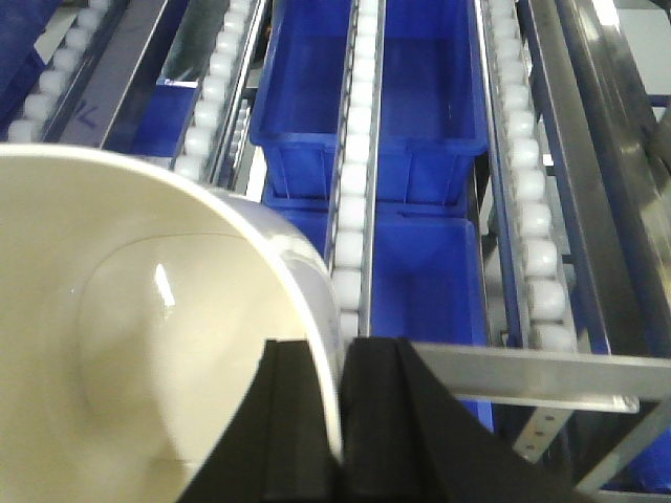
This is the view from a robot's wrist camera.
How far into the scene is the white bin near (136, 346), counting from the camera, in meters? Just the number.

0.176

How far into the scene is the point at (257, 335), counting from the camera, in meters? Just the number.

0.174

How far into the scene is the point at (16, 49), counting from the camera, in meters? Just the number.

0.532

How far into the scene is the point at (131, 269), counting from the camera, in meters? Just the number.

0.171

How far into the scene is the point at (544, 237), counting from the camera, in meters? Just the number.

0.414

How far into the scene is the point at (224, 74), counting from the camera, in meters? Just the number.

0.532

